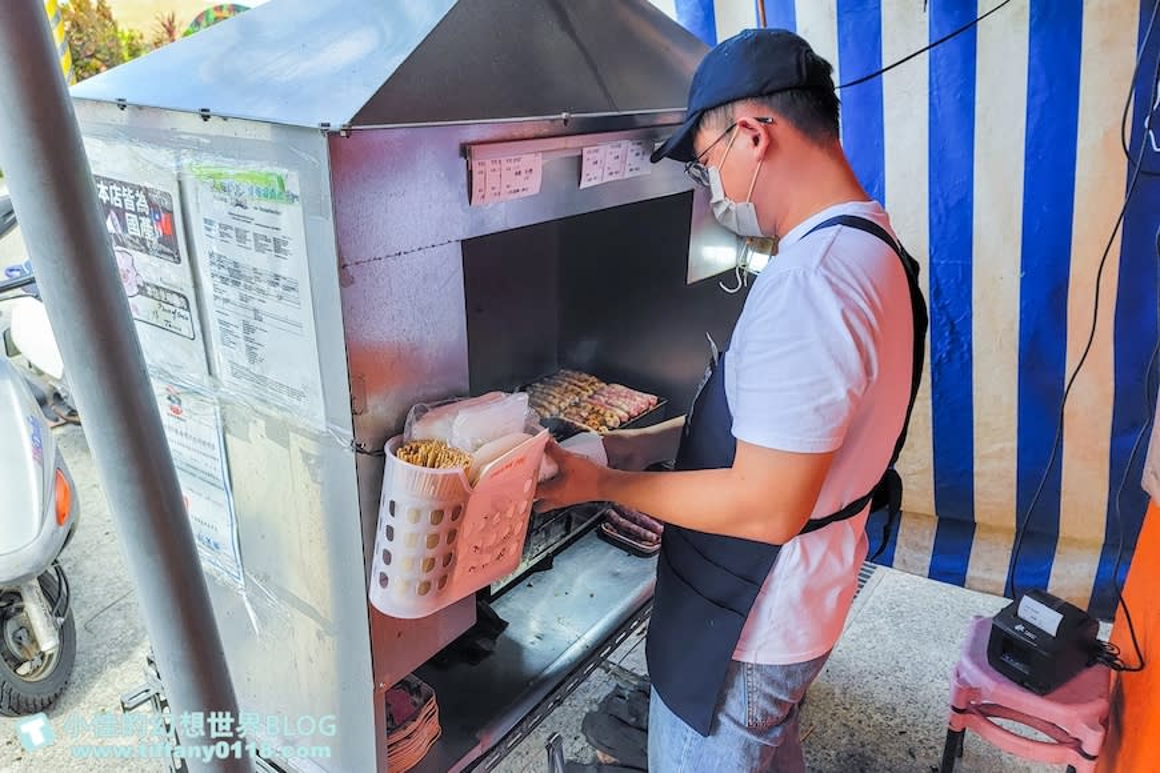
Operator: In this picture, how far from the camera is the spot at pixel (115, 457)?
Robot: Approx. 1.00 m.
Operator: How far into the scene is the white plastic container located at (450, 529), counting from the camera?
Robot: Approx. 1.21 m.
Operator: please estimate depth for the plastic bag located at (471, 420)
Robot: Approx. 1.26 m.
